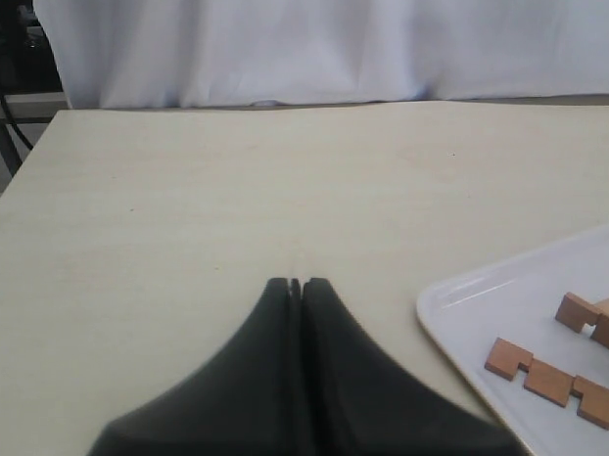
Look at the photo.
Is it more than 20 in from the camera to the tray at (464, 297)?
no

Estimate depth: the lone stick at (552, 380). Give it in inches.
11.9 in

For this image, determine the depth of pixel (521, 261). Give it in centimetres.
39.1 cm

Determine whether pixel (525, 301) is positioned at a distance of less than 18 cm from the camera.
no

